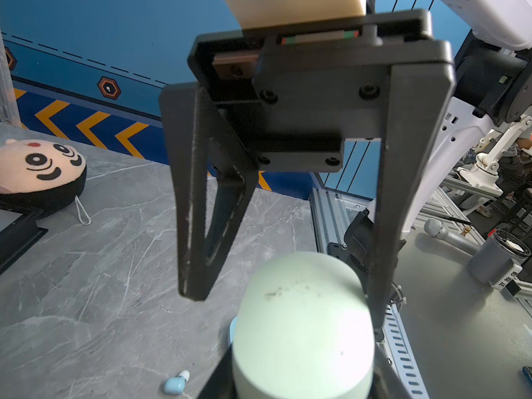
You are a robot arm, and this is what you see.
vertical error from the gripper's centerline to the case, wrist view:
22 millimeters up.
